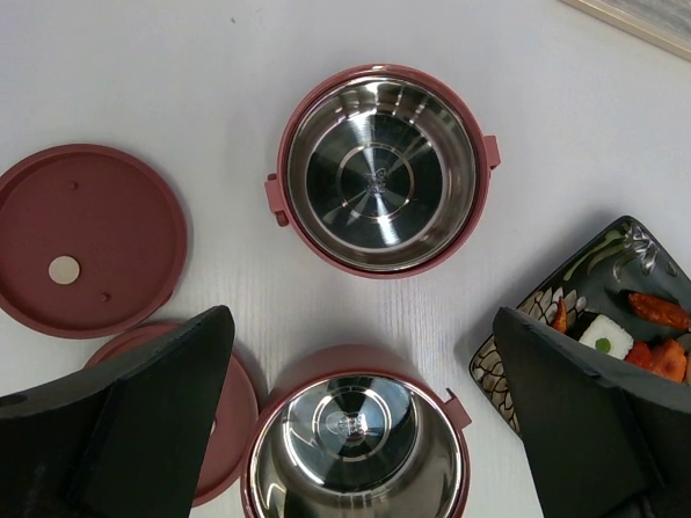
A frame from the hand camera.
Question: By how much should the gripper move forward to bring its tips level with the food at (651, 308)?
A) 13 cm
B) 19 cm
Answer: A) 13 cm

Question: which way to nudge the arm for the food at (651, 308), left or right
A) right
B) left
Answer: A) right

